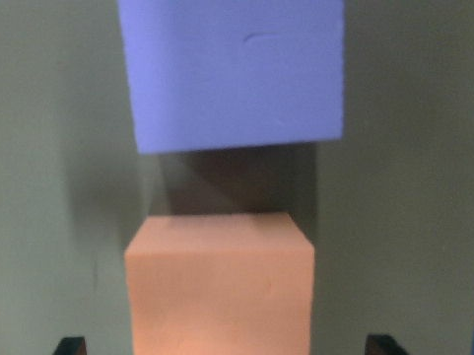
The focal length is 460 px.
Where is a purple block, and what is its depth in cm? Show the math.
Pixel: (227, 73)
Edge pixels: (128, 76), (342, 76)
Apparent size = 342 - 128 = 214 px
True size ~ 5.7 cm
Depth = focal length * true size / apparent size = 460 * 5.7 / 214 = 12.3 cm
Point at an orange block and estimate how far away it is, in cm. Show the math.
Pixel: (220, 285)
Edge pixels: (132, 313), (310, 309)
Apparent size = sqrt((310 - 132)**2 + (313 - 309)**2) = 178 px
True size ~ 5.8 cm
Depth = focal length * true size / apparent size = 460 * 5.8 / 178 = 15.0 cm
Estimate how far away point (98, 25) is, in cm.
18.1
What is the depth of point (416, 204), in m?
0.197
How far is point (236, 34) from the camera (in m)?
0.120
